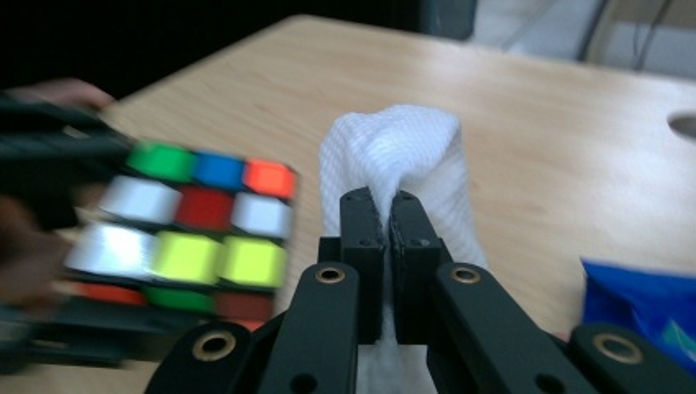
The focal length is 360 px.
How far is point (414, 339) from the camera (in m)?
0.08
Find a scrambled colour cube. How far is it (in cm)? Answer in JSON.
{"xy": [187, 235], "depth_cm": 10.6}
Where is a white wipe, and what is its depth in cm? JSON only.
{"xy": [394, 155], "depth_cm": 11.5}
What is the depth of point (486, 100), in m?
0.36
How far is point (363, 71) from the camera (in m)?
0.44
